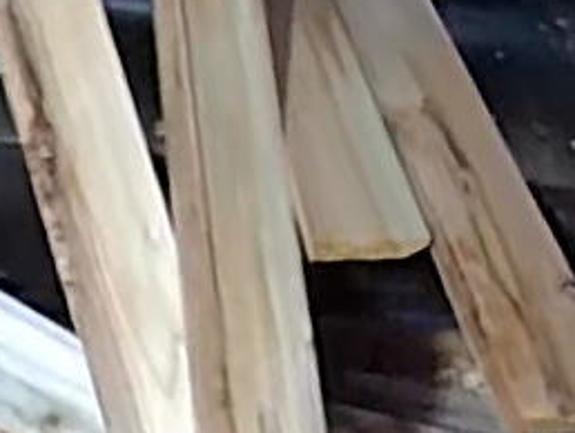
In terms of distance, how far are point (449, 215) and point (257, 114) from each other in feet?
0.420

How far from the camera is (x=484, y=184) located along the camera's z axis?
0.760 m

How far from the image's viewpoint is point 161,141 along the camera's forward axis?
2.538ft

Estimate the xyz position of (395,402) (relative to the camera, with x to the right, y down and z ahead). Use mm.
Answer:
(76, 131, 933)

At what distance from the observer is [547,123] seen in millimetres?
854

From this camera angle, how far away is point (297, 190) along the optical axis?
29.48 inches

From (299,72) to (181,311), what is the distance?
0.189 metres

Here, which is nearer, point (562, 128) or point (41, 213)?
point (41, 213)

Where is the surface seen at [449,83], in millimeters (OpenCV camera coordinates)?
(103, -85, 840)

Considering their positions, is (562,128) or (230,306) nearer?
(230,306)

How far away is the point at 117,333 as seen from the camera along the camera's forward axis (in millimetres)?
724

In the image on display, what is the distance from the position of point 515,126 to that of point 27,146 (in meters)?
0.314

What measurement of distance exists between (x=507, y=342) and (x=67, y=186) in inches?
10.28

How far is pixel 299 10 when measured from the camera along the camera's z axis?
88.3 cm

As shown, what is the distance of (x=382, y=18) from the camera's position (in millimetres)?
899

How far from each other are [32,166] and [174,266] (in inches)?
3.94

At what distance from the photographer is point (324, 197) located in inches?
29.34

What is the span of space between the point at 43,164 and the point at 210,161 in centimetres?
9.6

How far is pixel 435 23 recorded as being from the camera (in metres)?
0.905

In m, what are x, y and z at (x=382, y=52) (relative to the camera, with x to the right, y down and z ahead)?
(0.063, -0.108, 0.871)
